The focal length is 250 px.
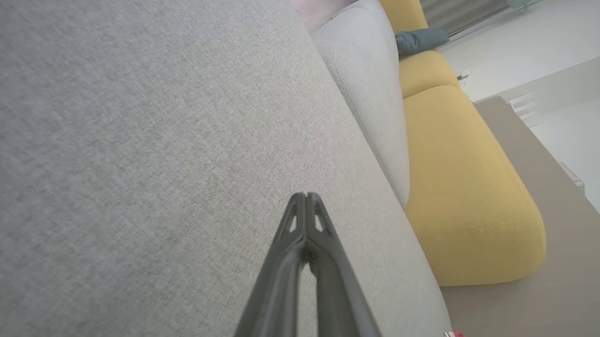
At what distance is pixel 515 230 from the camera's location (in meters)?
0.633

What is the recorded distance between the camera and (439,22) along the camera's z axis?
2992 mm

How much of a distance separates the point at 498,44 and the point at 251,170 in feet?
9.589

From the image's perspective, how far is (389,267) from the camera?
0.313m

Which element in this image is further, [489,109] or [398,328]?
[489,109]

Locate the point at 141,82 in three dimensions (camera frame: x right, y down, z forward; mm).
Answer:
(-84, -46, 132)

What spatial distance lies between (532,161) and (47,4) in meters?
1.464

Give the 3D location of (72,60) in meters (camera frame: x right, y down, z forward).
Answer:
(-0.104, -0.049, 0.110)

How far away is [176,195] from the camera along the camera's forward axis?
0.130 metres

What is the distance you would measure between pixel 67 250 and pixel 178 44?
5.12 inches

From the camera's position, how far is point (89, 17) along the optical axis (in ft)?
0.396

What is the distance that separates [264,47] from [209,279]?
206mm

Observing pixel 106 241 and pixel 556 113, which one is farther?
pixel 556 113

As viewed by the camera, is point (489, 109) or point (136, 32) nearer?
point (136, 32)

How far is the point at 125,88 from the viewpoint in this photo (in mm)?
125

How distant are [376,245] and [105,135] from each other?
0.937 ft

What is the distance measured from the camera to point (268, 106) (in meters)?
0.211

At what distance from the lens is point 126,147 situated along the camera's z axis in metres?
0.118

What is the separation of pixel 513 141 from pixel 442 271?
2.786 feet

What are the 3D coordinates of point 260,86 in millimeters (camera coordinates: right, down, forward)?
(-34, -70, 211)

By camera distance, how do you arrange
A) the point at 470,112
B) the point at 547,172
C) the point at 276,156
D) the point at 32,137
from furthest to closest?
1. the point at 470,112
2. the point at 547,172
3. the point at 276,156
4. the point at 32,137

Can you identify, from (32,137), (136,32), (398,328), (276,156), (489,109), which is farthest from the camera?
(489,109)

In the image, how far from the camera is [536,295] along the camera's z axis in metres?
0.676
